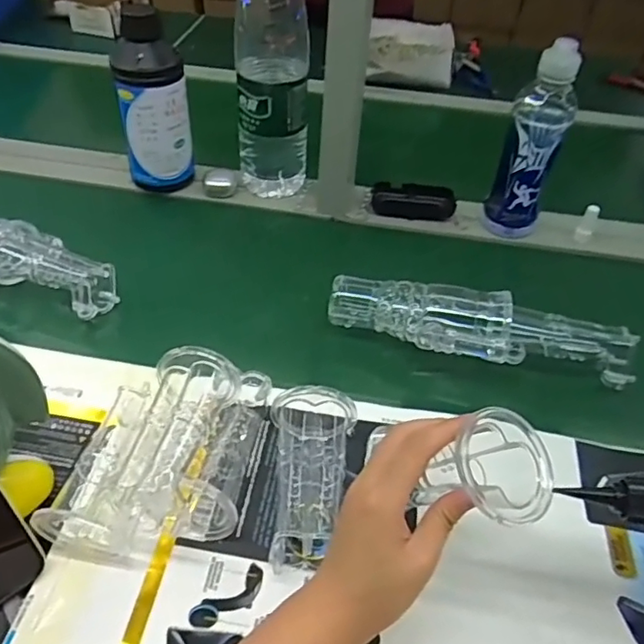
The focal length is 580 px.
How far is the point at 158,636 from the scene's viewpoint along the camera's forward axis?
1.322 feet

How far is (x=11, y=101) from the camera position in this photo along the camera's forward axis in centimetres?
129.3

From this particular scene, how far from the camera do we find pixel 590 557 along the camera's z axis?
0.463 m

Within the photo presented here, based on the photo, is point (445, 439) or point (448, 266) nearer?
point (445, 439)

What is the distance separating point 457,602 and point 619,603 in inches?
4.94

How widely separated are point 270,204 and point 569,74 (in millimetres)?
395

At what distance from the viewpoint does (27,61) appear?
1229 mm

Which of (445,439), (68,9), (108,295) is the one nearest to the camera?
(445,439)

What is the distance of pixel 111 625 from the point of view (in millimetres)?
407

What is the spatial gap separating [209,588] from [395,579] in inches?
6.36

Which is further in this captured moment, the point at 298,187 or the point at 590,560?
the point at 298,187

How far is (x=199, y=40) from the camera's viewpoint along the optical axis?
1194 mm

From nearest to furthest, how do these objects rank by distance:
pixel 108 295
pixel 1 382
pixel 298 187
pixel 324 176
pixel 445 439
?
pixel 445 439 < pixel 1 382 < pixel 108 295 < pixel 324 176 < pixel 298 187

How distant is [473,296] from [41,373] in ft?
1.421

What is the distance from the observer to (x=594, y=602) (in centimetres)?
43.8

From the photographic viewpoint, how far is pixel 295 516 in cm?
44.2

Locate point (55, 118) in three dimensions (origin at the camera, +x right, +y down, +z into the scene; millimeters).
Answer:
(-621, -475, 1336)

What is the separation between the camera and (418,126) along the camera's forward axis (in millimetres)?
1080

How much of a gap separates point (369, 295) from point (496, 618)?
30.3 centimetres

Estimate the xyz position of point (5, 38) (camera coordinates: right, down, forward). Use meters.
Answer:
(-0.646, -0.580, 1.169)

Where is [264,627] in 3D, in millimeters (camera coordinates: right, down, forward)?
(-34, 182, 348)

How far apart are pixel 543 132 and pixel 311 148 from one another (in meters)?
0.293

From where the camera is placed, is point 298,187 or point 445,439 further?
point 298,187
